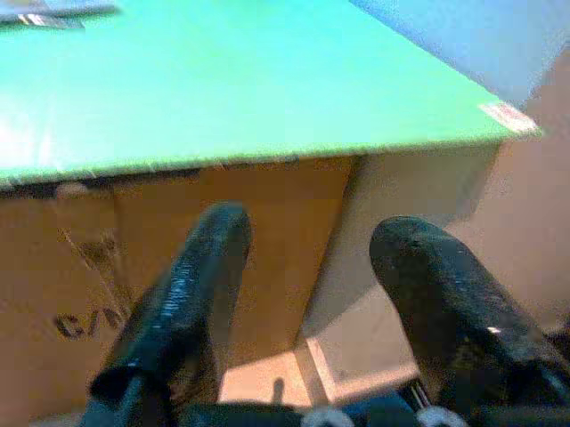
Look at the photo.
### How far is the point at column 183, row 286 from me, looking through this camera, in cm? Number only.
6.3

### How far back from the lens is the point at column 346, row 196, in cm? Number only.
45.4

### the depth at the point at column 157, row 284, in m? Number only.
0.065

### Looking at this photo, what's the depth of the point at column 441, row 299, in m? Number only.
0.067

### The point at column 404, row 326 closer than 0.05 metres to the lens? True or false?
false

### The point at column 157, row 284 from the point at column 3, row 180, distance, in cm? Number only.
10.9

